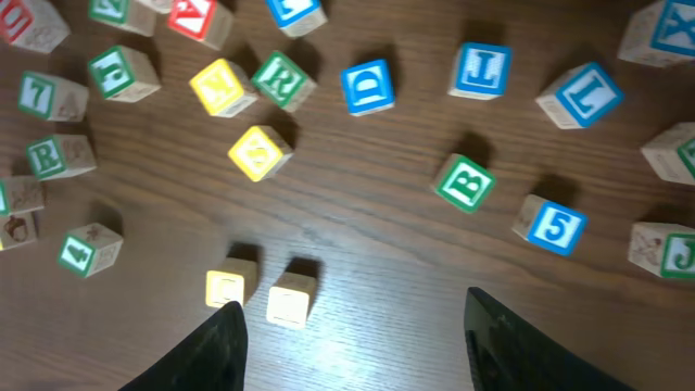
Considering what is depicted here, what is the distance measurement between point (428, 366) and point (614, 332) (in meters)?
0.145

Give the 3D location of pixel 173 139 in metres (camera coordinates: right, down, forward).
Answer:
(-0.142, -0.045, 0.292)

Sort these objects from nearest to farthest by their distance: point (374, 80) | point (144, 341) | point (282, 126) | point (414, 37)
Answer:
point (374, 80)
point (414, 37)
point (282, 126)
point (144, 341)

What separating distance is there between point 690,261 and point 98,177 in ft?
1.478

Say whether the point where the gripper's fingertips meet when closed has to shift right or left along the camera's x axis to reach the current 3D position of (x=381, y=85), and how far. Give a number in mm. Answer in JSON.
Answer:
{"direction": "right", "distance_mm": 25}

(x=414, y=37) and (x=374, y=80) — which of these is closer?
(x=374, y=80)

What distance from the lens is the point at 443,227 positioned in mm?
274

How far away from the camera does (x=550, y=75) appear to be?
247mm

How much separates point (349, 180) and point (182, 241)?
0.511 feet

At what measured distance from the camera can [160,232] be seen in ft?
1.008

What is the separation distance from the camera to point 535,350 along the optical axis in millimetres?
62

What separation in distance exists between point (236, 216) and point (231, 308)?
218 mm

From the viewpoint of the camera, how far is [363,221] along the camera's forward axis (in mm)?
281

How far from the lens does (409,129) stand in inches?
10.46

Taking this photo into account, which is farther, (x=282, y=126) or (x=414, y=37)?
(x=282, y=126)

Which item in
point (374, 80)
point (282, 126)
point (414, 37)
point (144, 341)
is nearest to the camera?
point (374, 80)

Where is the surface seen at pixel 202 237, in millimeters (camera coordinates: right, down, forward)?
(-122, 37, 303)

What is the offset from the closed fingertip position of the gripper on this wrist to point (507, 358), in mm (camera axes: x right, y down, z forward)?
(34, -1, -23)

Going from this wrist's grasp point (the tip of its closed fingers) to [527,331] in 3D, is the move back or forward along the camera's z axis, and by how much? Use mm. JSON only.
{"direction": "back", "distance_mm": 27}

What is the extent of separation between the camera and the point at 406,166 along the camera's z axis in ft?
0.887

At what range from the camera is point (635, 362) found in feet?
0.885

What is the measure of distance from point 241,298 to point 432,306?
0.152 meters

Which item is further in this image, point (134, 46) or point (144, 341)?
point (144, 341)

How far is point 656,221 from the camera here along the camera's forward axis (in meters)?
0.252

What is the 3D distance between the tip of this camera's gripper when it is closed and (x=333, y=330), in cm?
22.1

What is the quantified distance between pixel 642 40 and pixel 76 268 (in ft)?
1.452

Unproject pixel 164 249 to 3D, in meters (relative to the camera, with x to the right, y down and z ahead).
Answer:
(-0.158, 0.049, 0.309)
